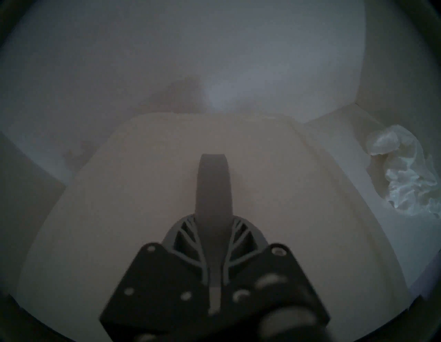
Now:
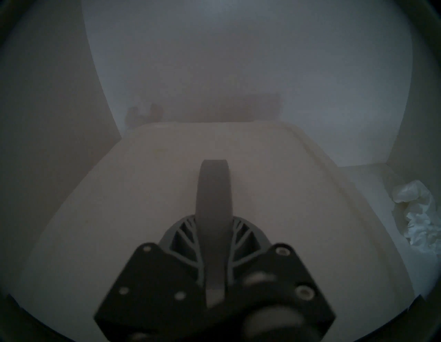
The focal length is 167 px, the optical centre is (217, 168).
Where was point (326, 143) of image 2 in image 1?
[274, 107]
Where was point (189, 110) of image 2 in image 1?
[104, 134]
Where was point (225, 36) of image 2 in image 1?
[93, 43]
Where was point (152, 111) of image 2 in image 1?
[71, 150]
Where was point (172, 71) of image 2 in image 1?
[63, 106]
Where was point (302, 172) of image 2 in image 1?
hidden
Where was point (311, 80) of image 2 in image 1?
[226, 44]
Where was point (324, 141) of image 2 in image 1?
[271, 106]
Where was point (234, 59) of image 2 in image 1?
[118, 62]
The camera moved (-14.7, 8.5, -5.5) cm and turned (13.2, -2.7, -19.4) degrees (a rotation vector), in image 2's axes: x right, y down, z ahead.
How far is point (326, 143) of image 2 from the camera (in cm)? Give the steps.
Match in image 1: (274, 107)
Lens distortion: too large to triangulate
Depth ≈ 51.8 cm
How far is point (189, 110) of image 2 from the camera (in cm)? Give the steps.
Match in image 1: (104, 134)
Lens distortion: too large to triangulate
Depth ≈ 46.0 cm
